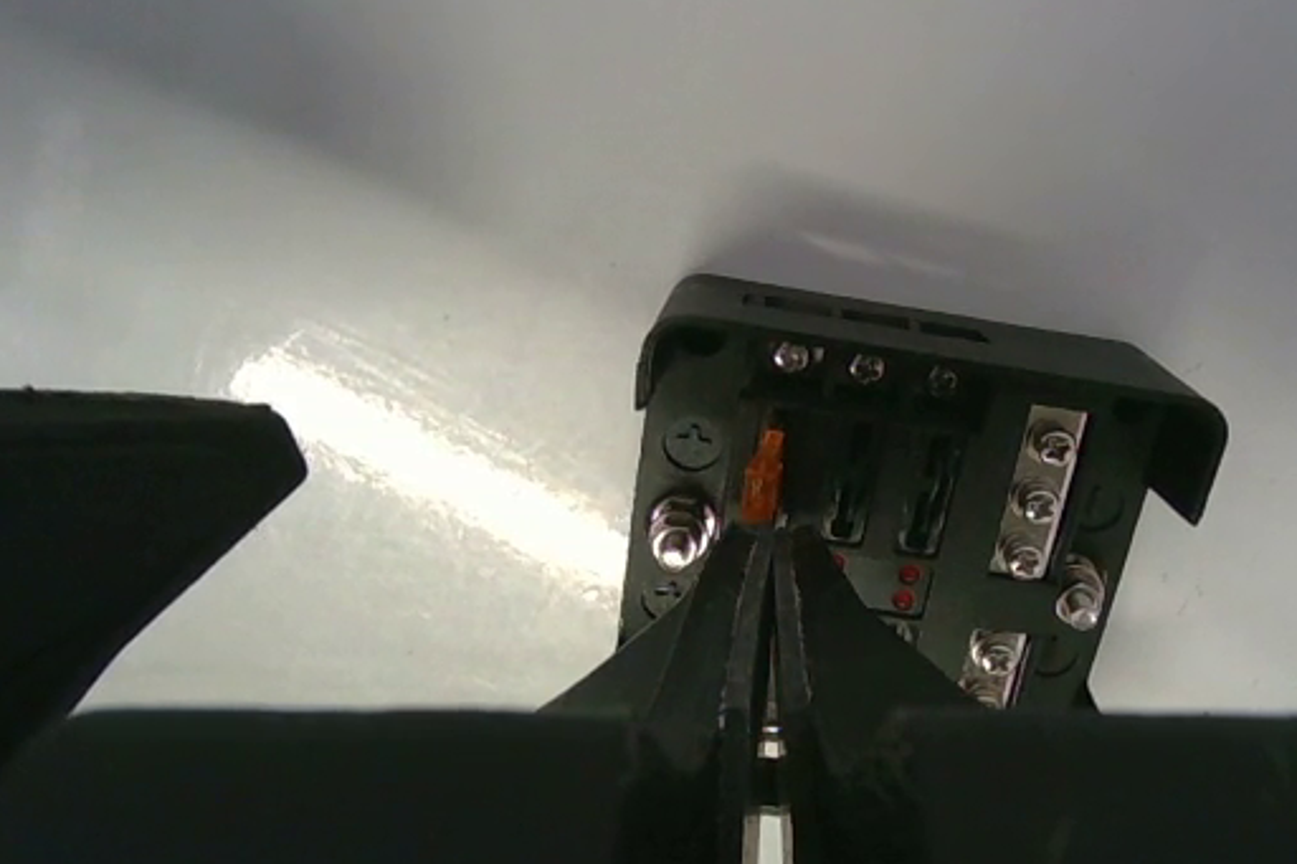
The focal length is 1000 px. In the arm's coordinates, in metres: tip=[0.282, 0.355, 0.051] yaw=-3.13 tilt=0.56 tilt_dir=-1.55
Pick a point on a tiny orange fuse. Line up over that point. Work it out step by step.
Tiny orange fuse: at (763, 480)
Where the gripper would land: (755, 519)
Error right in the picture ≈ 0.001 m
Error up in the picture ≈ 0.008 m
Picture right, in the arm's axes = (cos(yaw), sin(yaw)) = (cos(-3.13), sin(-3.13)) = (-1.000, -0.012)
Picture up, in the arm's axes = (-sin(yaw), cos(yaw)) = (0.012, -1.000)
Move = error right × picture right + error up × picture up = 0.001 × (-1.000, -0.012) + 0.008 × (0.012, -1.000) = (-0.001, -0.008) m
Goal = tip + move = (0.282, 0.355) + (-0.001, -0.008) = (0.281, 0.347) m
Distance to move = √((-0.001)² + (-0.008)²) = 0.008 m
Lined up to begin with (within 0.02 m)? 0.008 < 0.02, so yes
